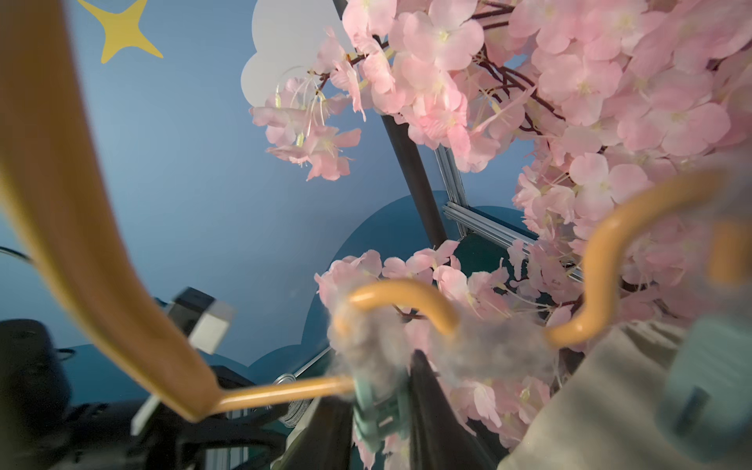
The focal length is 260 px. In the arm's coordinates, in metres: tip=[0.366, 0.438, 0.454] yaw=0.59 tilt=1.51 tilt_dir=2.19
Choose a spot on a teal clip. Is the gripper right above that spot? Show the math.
Teal clip: pixel (378, 415)
Spot straight below the gripper: (378, 371)
Gap right in the picture: about 0.004 m
Gap up in the picture: about -0.018 m
Picture right, in the arm's axes = (cos(yaw), sin(yaw)) = (cos(0.59), sin(0.59)) = (0.831, 0.556)
Picture up, in the arm's axes = (-sin(yaw), cos(yaw)) = (-0.556, 0.831)
Move = gap right * picture right + gap up * picture up = 0.004 * (0.831, 0.556) + (-0.018) * (-0.556, 0.831) = (0.013, -0.013) m
New position = tip + move = (0.366, 0.438) + (0.013, -0.013) = (0.379, 0.425) m
Length of the move = sqrt(0.013^2 + (-0.013)^2) = 0.018 m
Lined up (within 0.02 m)? 0.018 < 0.02, so yes
